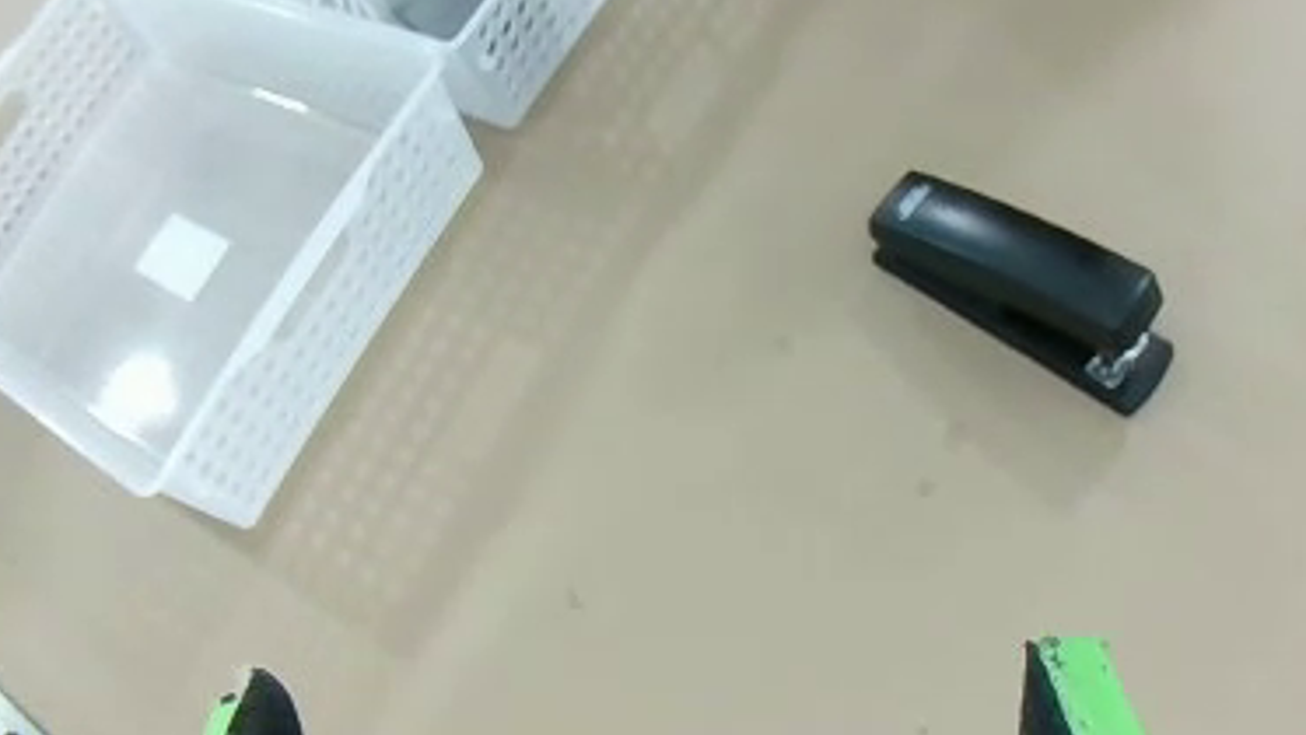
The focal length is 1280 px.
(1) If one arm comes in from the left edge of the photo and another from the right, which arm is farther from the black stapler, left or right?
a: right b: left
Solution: b: left
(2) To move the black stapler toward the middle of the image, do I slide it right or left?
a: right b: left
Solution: b: left
